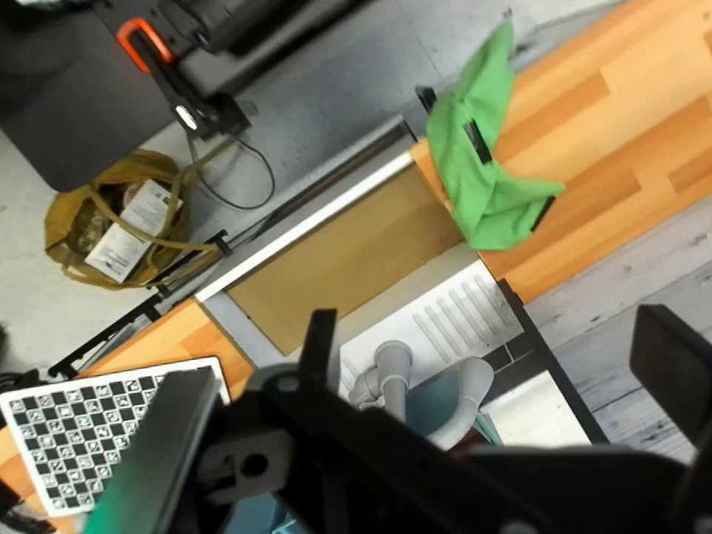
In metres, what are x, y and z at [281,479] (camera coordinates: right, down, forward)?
(-0.016, 0.045, 0.116)

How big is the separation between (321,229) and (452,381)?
0.28 m

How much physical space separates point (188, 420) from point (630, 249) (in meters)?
0.64

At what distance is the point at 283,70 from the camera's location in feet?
3.76

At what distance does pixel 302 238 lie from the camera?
773mm

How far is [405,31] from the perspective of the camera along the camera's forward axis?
1.11 m

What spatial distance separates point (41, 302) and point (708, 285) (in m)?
1.41

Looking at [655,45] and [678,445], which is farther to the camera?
[655,45]

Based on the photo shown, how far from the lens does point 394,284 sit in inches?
31.03

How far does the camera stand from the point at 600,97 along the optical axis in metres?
0.58

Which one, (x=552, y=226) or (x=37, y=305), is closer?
(x=552, y=226)

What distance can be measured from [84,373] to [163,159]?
0.60 meters

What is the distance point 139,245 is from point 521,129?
73.1 cm

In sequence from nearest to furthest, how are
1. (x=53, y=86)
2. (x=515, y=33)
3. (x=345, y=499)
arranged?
1. (x=345, y=499)
2. (x=53, y=86)
3. (x=515, y=33)

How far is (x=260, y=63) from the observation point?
50.1 cm

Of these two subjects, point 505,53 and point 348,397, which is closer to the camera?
point 505,53

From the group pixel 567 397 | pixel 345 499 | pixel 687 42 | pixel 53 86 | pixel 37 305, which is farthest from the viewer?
pixel 37 305

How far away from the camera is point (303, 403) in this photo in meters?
0.11

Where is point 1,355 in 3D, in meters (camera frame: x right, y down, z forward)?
(-0.887, 0.223, 1.437)

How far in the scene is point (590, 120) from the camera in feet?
1.94

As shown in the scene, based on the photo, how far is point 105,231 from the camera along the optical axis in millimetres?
1035

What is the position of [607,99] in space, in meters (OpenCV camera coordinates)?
(0.278, -0.185, 0.582)

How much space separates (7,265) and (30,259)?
0.06m
